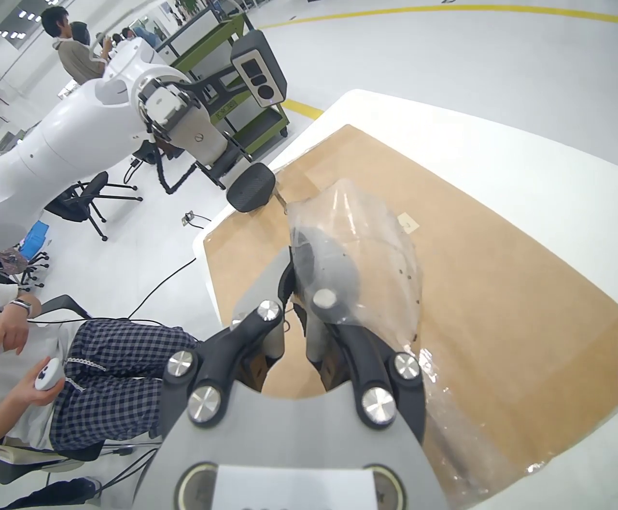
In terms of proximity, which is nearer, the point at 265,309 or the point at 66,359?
the point at 265,309

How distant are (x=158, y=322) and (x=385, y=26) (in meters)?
3.144

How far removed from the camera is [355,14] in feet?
8.122

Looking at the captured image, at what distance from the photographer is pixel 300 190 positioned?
0.265m

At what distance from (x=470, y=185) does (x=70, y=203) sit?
303.2 cm

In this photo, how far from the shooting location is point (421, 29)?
1728 millimetres

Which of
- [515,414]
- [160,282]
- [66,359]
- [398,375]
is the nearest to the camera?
[398,375]

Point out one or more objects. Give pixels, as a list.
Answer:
- loose clear tape strip (458,432)

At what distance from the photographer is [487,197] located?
0.309 metres

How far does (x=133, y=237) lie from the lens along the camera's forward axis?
215.9cm

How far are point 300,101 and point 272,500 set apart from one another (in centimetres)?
238.0

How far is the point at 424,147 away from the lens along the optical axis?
39.7 centimetres

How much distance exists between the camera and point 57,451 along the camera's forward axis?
23.35 inches

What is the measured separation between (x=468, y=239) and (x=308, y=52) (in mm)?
3201

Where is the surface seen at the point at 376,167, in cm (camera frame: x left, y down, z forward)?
(-7.8, -8.0, 22.7)

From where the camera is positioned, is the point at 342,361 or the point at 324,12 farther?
the point at 324,12

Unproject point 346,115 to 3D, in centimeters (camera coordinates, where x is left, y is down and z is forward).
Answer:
(-11.8, -32.0, 54.6)

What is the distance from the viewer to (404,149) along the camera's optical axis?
1.365 ft
